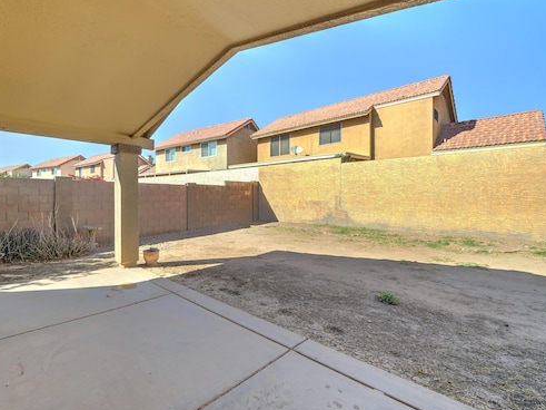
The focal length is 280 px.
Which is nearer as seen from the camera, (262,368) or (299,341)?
(262,368)

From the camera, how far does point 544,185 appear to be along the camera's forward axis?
31.3ft

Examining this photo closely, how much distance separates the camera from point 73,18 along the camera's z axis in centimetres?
252

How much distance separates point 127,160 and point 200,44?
3.03 meters

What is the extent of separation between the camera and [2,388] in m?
1.88

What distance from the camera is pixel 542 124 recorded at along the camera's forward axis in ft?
44.0

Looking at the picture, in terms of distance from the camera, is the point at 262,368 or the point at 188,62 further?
the point at 188,62

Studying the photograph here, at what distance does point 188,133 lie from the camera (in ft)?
78.9

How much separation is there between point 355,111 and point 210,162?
10.8 metres

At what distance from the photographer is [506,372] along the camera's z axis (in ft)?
8.85

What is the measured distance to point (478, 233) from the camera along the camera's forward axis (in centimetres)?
1046

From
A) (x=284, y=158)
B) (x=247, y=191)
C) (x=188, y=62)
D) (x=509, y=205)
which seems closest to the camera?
(x=188, y=62)

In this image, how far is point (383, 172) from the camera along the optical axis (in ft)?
39.9

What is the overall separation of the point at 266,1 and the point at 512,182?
1071 centimetres

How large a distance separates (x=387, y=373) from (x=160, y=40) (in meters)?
4.11

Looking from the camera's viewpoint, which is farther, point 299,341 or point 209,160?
point 209,160

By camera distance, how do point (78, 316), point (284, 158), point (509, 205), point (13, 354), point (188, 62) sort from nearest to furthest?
point (13, 354)
point (78, 316)
point (188, 62)
point (509, 205)
point (284, 158)

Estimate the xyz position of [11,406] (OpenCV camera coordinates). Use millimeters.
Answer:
(-1813, 1389, 1739)

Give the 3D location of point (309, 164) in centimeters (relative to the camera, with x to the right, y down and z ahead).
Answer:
(169, -203, 1398)

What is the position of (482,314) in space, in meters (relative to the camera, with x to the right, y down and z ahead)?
(2.66, 1.41, 3.99)

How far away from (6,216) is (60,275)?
3.03 metres

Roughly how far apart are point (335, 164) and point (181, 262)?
930 centimetres

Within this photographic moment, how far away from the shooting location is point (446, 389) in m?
2.38
